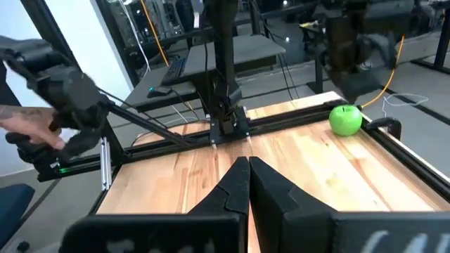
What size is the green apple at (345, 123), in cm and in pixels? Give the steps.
True size: about 8.2 cm
Edge pixels: (345, 105), (345, 135)
Size in pixels = 135 - 105 = 30 px
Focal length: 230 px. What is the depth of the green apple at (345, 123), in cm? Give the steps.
Distance = focal length * true size / size in pixels = 230 * 8.2 / 30 = 62.9 cm
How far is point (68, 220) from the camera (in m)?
1.753
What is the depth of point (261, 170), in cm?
8.8
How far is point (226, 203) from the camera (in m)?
0.062
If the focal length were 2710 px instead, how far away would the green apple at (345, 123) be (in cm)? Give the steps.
Distance = focal length * true size / size in pixels = 2710 * 8.2 / 30 = 740.7 cm
